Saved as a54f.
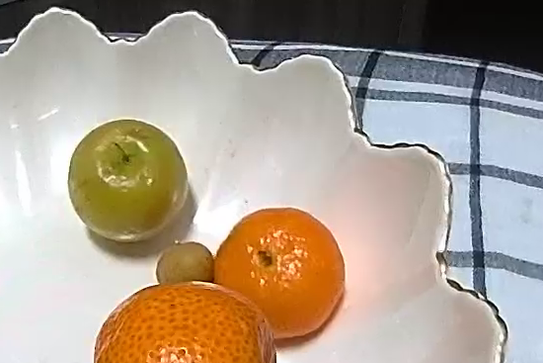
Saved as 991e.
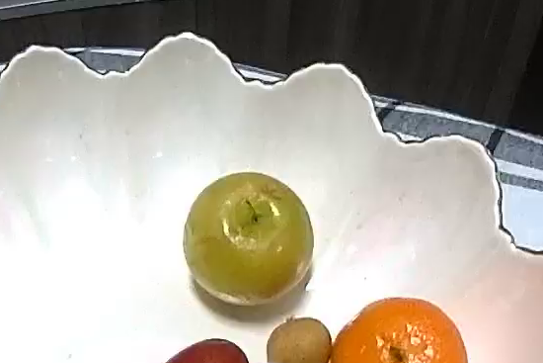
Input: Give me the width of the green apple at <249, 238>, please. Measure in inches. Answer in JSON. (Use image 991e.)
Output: {"result_in": 1.8}
